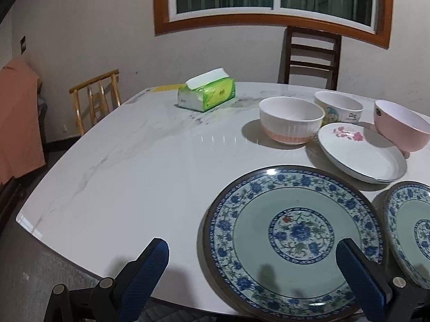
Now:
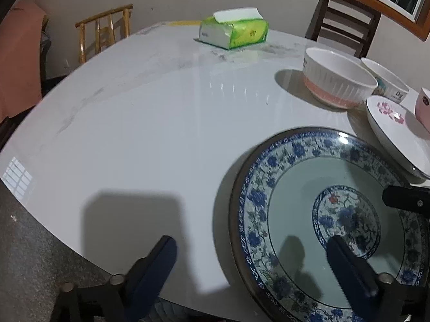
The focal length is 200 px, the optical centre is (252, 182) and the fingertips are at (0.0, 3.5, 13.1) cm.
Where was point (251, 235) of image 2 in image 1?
[220, 250]
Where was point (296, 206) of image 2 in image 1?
[255, 228]
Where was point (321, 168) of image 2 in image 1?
[276, 197]
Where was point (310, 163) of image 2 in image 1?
[266, 195]
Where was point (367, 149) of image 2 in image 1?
[316, 174]
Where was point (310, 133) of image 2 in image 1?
[264, 173]
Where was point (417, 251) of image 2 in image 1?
[374, 246]
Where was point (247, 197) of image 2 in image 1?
[216, 225]
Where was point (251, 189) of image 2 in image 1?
[219, 220]
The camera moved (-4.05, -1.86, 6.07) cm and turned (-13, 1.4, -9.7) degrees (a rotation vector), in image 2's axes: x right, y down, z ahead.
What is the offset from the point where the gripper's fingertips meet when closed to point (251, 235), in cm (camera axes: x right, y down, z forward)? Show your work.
In image 1: (220, 250)
Lens distortion: too large to triangulate
Depth by eye ~ 12.9 cm
Right of the camera ~ -0.1 cm
Down from the camera ~ 3.6 cm
From the fingertips = (right, down, depth) - fingertips = (-0.1, 3.6, 12.9) - (0.0, 3.5, 13.1) = (-0.1, 0.1, -0.2) cm
Would closing now pinch that exact spot? yes
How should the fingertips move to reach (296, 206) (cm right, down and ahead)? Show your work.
In image 1: (255, 228)
Lens distortion: small
With the camera's turn undone = (255, 228) rotated by (13, -1.4, 9.7) degrees = (246, 181)
Parallax in x = 246 - 296 = -50 px
Pixels from centre = 246 - 252 = -6 px
Depth = (focal length * move right - pixels from centre * move ahead) / parallax = (200 * (-4.05) - (-6) * 6.07) / (-50) = (-810 - (-36.42)) / (-50) = -773.58 / (-50) = 15.5 cm
Right of the camera = (x - centre x) * depth / focal length = (296 - 252) * 15.5 / 200 = 3.4 cm
Down from the camera = (y - centre y) * depth / focal length = (206 - 182) * 15.5 / 200 = 1.9 cm
From the fingertips = (right, down, depth) - fingertips = (3.4, 1.9, 15.5) - (0.0, 3.5, 13.1) = (3.4, -1.6, 2.4) cm
Would closing now pinch that exact spot? no
